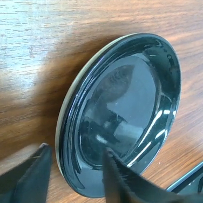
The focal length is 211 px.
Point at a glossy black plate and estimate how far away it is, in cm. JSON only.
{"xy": [128, 104], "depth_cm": 19.4}
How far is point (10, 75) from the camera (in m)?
0.131
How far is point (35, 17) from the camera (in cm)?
12.8
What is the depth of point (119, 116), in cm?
19.4
